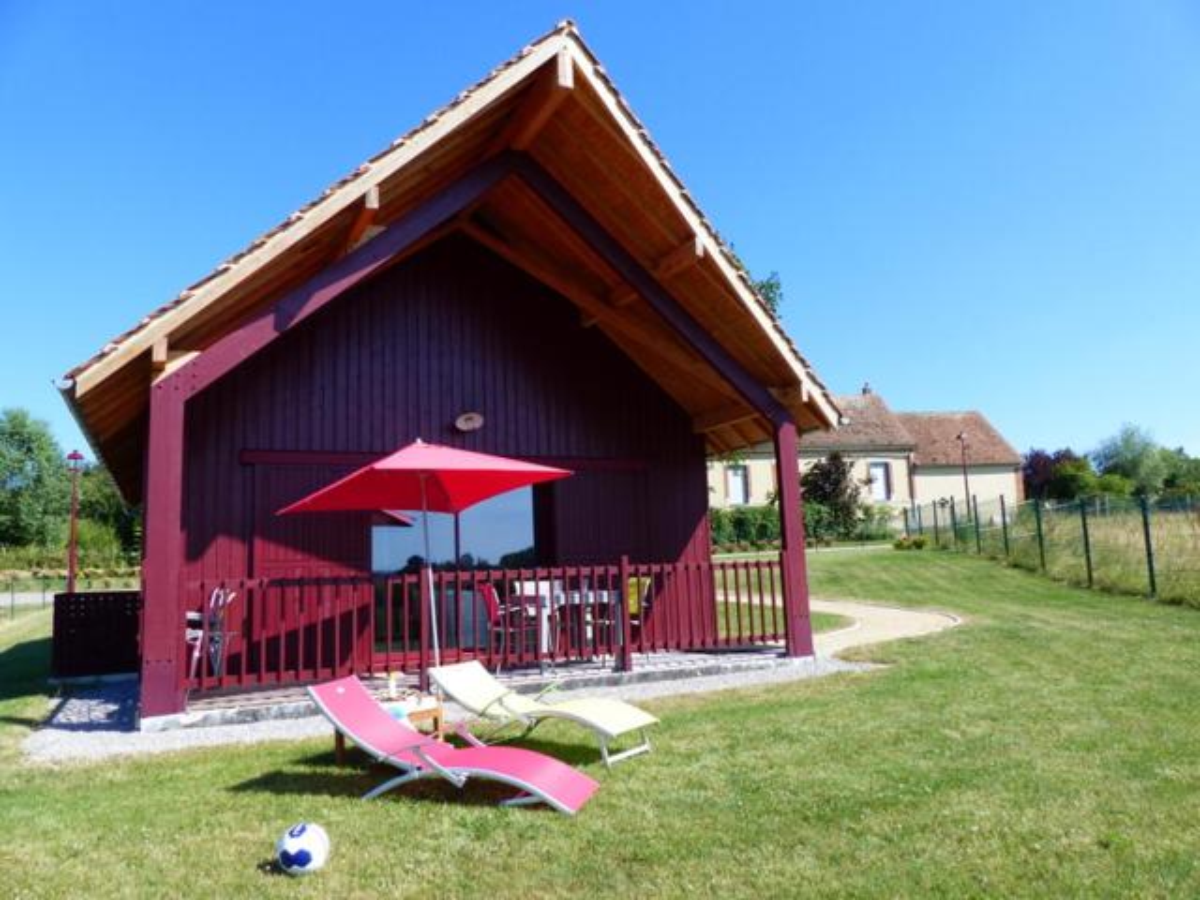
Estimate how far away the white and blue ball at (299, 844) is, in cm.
381.4
